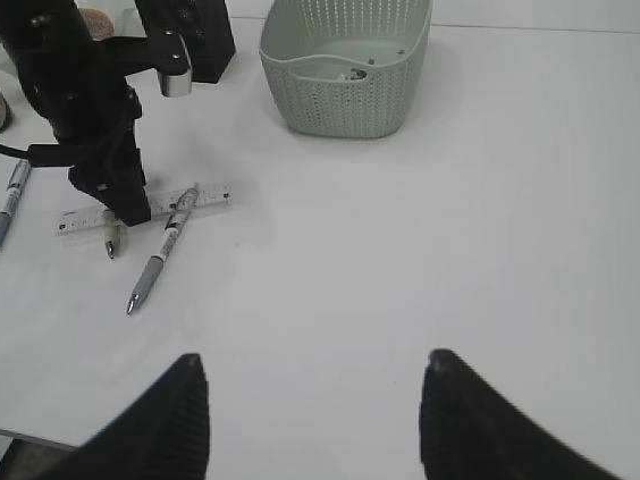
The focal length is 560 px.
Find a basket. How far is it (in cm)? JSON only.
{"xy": [318, 45], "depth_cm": 67.1}
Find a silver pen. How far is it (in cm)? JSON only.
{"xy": [186, 201], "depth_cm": 52.2}
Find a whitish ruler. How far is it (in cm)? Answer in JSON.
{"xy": [212, 193], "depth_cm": 52.6}
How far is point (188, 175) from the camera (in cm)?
55.6
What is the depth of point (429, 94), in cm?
60.1
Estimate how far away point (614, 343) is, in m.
0.400
